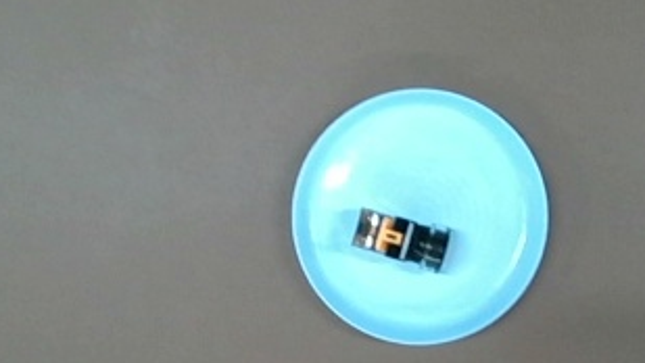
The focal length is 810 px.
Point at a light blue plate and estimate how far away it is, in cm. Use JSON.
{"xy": [428, 157], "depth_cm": 59.9}
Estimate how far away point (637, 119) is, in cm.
59.6
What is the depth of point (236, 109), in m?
0.603
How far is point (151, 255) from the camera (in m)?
0.615
